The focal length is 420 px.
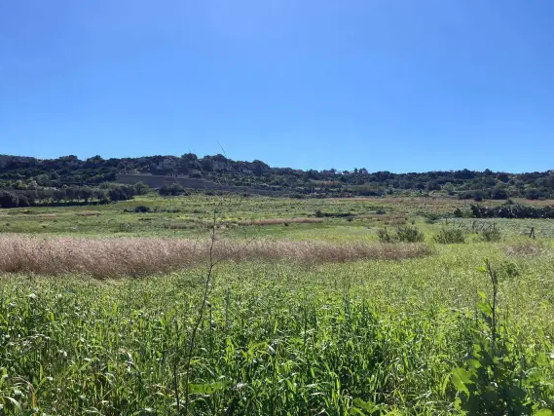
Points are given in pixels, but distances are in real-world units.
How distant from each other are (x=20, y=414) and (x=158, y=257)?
12.8 meters

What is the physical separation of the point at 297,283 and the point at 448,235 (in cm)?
1967

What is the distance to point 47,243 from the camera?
573 inches

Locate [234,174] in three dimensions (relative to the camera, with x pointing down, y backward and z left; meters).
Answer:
(-0.29, -3.68, 0.38)

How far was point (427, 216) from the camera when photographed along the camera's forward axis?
166ft

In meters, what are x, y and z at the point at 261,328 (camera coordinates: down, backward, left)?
(1.45, -4.98, 0.19)

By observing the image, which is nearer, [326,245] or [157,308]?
[157,308]

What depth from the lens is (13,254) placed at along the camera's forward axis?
1327 centimetres

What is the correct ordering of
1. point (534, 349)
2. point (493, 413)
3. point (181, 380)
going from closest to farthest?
point (493, 413) → point (181, 380) → point (534, 349)

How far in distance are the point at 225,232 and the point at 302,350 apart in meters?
21.9

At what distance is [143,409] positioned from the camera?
3.10m

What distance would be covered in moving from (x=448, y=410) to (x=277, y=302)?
11.9 ft

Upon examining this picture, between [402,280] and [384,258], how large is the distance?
7332mm

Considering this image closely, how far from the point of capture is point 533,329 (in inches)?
219

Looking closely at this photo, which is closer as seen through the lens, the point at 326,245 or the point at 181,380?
the point at 181,380

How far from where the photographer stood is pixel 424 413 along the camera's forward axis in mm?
3395

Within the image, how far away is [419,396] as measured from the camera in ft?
11.8

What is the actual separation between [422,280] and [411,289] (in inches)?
86.6

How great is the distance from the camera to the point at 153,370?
370cm

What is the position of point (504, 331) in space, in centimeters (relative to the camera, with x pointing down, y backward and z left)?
(146, -496, -268)

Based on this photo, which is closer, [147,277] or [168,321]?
[168,321]

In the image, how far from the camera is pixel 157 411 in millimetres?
3053

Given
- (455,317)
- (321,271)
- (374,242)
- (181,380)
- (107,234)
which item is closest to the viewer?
(181,380)
